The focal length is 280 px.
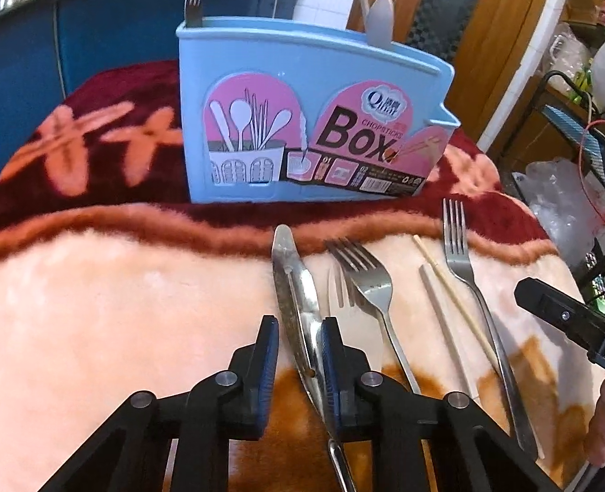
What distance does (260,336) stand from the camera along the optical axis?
0.103 m

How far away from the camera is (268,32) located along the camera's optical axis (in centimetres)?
9.8

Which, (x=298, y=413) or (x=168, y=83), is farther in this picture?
(x=168, y=83)

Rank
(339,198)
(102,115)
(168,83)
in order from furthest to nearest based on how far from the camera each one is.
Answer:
(168,83)
(102,115)
(339,198)

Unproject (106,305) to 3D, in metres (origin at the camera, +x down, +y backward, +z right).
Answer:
(0.029, -0.115, -0.099)

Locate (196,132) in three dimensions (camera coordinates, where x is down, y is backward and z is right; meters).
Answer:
(-0.061, -0.136, -0.057)

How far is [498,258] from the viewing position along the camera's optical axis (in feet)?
0.639

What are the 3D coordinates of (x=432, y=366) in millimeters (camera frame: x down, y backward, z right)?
(65, -131, 70)

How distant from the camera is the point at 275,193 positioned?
0.179 meters

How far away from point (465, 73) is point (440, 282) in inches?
55.57

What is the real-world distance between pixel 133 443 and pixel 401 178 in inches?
8.43

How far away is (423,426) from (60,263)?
18.8 cm

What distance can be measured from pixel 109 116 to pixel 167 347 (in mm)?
246

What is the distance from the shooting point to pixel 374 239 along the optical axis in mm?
177

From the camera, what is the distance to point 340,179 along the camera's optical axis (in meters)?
0.181

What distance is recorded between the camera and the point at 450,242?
187mm

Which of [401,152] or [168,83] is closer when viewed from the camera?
[401,152]

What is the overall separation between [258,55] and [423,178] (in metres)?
0.160

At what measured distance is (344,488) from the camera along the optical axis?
86mm

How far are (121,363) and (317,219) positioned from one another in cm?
13.9

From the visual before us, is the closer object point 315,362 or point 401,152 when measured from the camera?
point 315,362

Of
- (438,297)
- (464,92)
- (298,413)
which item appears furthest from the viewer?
(464,92)

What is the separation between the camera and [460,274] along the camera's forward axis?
0.572 ft
